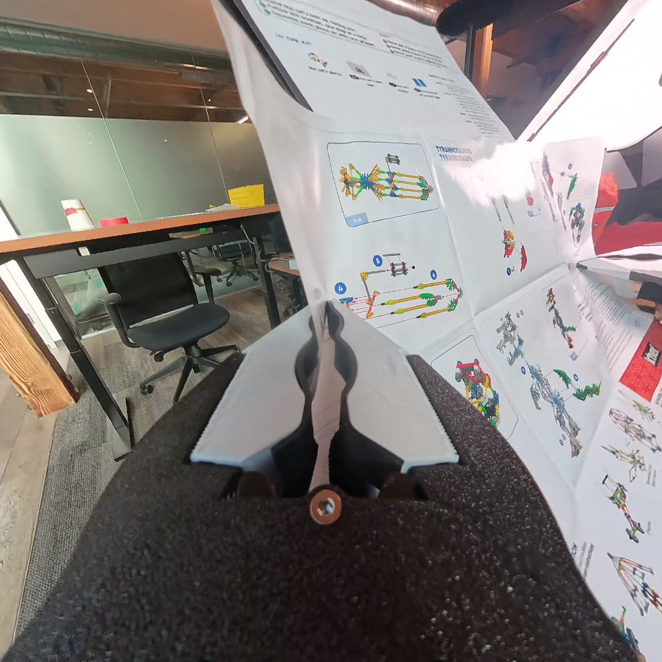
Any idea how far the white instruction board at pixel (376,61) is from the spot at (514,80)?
611.9 cm

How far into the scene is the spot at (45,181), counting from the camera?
235.2 cm

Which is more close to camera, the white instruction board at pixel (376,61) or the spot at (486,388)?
the spot at (486,388)

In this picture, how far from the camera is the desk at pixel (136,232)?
111.2 cm

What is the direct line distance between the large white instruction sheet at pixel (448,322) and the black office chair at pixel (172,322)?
183.4 cm

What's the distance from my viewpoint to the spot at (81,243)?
101.7 cm

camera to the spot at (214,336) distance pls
253.6 cm

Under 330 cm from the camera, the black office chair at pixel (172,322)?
yes

